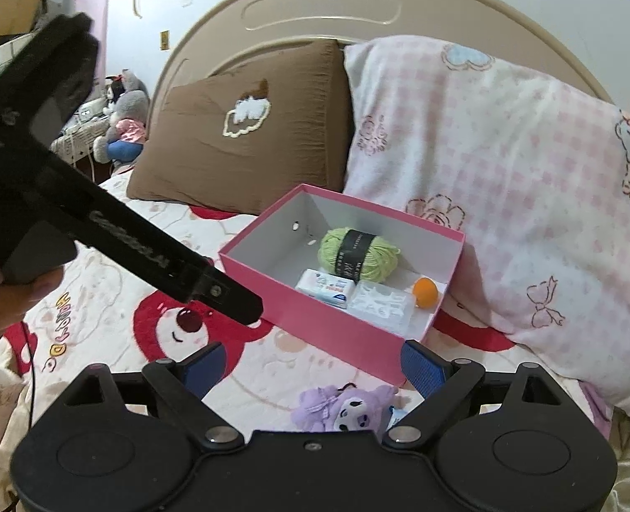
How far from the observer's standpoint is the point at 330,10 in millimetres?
466

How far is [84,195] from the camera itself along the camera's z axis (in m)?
0.086

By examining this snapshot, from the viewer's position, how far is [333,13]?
0.466 metres

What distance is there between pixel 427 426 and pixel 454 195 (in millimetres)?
419

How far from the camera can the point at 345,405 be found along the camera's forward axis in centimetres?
30.8

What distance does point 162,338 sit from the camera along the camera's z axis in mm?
424

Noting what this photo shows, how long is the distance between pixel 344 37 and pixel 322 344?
1.776 ft

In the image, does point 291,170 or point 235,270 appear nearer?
point 235,270

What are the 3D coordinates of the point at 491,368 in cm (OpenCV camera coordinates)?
(23.9, 14.9, 34.8)

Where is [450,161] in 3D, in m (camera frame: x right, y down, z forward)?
(0.194, -0.138, 0.401)

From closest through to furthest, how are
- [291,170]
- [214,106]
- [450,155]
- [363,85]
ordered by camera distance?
[450,155]
[363,85]
[291,170]
[214,106]

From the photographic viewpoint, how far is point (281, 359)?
39.9 cm

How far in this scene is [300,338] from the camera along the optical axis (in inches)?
16.47

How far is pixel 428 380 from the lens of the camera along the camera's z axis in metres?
0.101

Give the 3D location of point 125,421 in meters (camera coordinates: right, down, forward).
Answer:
(-0.043, 0.037, 0.052)

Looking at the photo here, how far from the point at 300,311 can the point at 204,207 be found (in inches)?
17.23

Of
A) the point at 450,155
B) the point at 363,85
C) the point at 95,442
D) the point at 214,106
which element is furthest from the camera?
the point at 214,106

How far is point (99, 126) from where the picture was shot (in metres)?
1.093

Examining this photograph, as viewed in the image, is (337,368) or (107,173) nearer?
(337,368)

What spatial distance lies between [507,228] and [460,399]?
0.390 meters

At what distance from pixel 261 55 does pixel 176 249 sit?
689 millimetres

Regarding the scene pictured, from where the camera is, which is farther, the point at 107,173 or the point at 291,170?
the point at 107,173

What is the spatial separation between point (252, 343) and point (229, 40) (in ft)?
2.419
